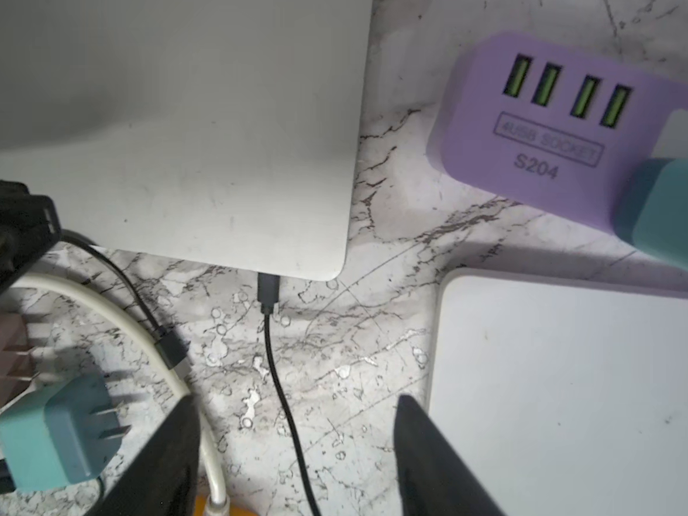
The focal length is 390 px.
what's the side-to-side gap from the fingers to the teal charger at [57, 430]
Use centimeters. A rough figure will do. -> left 12cm
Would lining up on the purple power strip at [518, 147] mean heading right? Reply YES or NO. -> YES
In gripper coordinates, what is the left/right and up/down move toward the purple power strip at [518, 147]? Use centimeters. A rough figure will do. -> right 7cm, up 4cm
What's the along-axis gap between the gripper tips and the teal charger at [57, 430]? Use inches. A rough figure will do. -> 2in
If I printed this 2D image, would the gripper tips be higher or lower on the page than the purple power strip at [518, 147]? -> lower
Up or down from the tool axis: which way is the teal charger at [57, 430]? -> down
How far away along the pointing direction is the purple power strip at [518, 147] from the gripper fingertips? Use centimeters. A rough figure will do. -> 7cm
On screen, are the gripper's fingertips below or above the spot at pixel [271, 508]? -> above
